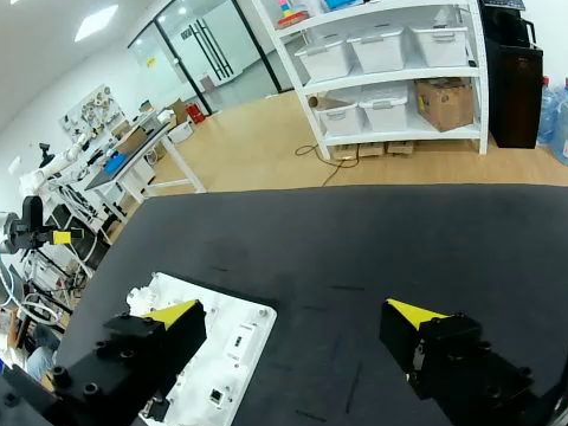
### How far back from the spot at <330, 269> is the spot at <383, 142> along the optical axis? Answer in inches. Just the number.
48

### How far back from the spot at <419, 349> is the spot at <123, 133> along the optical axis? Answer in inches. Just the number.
105

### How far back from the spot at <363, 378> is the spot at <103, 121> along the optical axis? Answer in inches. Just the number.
100

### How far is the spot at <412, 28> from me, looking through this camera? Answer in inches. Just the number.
35

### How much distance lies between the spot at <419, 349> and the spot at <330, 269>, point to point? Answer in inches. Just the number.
10

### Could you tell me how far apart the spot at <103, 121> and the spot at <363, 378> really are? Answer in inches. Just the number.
157

